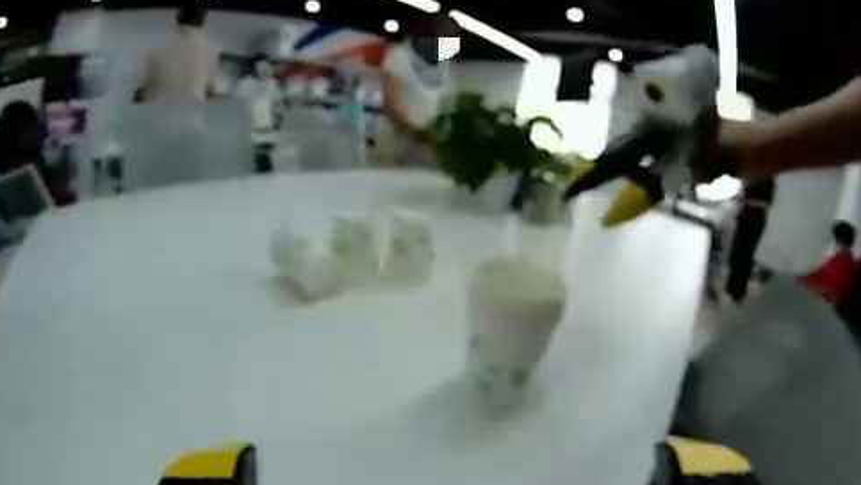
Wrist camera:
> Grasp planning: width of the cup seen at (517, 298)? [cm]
5.9 centimetres
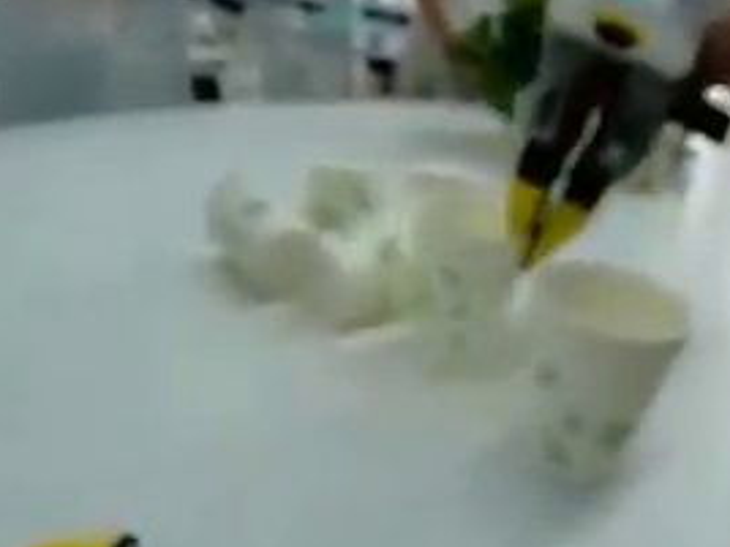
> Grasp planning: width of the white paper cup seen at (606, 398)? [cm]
6.2 centimetres
